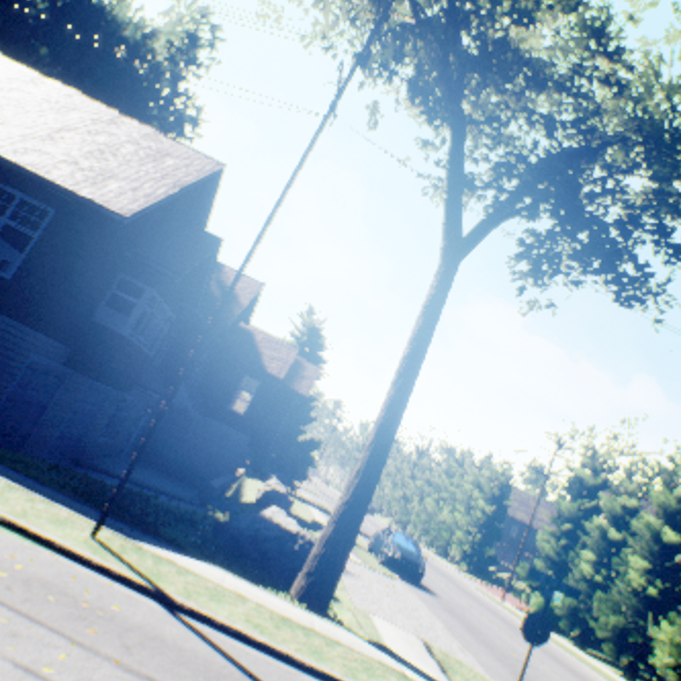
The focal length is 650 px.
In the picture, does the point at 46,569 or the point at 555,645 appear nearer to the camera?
the point at 46,569

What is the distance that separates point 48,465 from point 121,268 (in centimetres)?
651

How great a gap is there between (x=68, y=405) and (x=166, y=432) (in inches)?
569

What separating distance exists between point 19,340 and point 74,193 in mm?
3886

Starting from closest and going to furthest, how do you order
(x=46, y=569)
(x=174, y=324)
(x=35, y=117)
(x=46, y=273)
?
1. (x=46, y=569)
2. (x=46, y=273)
3. (x=35, y=117)
4. (x=174, y=324)

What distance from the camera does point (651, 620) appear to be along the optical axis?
33.0 meters

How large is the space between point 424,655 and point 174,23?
41301mm

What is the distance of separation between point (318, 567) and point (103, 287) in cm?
1029

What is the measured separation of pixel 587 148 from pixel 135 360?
607 inches

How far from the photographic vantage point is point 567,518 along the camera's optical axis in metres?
45.6

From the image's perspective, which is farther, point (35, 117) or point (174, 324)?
point (174, 324)

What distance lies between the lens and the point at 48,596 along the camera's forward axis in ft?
25.6

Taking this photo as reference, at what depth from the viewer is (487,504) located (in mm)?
63549

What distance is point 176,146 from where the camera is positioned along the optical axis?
22399 mm

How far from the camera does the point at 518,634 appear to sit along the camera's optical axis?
2917cm

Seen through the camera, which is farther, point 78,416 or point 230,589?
point 78,416

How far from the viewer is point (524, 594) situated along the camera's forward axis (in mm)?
44334

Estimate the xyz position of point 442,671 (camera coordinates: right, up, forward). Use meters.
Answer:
(2.05, -6.37, 13.45)

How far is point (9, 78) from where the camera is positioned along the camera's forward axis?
21178 millimetres

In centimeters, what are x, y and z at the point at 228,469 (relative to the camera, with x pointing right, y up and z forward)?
(-581, -655, 3579)

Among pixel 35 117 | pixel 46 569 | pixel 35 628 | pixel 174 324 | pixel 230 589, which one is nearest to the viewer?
pixel 35 628

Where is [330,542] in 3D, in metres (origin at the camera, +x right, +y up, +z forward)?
(-0.16, -4.08, 14.05)

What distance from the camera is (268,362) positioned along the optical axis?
37229mm
